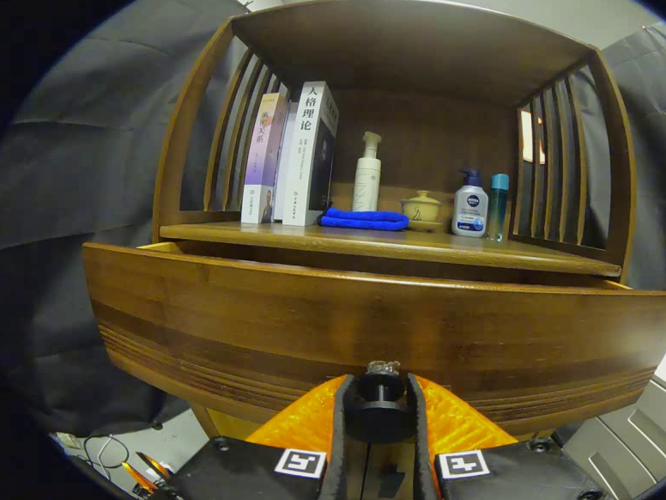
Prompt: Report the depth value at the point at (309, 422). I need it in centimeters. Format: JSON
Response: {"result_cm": 9.3}

